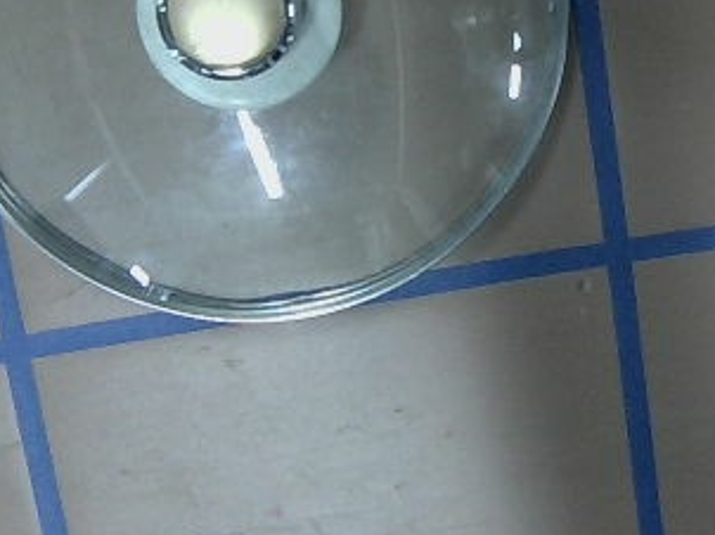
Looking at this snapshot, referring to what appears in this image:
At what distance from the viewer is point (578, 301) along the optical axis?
1.420ft

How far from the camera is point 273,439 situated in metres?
0.453

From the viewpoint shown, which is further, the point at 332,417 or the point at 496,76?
the point at 332,417

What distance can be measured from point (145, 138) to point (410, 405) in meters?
0.147

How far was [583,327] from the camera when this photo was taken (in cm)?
43.5

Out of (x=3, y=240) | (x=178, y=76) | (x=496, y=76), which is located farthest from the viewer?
(x=3, y=240)

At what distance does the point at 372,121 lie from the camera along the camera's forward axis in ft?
1.380

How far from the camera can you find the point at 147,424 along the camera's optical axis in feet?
1.490

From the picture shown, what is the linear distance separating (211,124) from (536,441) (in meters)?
0.180

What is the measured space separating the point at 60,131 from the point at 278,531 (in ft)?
0.592

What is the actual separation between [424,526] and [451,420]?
4.6 cm

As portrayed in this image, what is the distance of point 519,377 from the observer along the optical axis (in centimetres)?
44.2

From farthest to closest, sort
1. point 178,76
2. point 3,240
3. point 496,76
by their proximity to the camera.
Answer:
point 3,240 > point 496,76 > point 178,76

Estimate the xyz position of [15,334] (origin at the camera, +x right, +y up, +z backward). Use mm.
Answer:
(-131, -25, -448)

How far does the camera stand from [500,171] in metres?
0.419

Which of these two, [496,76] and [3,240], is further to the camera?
[3,240]

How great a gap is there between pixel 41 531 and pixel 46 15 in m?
0.204

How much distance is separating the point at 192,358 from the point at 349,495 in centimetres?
8.4

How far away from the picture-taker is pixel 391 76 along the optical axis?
41.6cm

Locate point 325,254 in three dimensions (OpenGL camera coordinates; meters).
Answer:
(-0.012, 0.005, -0.434)

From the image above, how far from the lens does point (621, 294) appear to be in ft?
1.414

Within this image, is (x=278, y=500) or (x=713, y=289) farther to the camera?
(x=278, y=500)

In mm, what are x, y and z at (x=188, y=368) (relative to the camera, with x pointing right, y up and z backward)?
(-65, -39, -448)
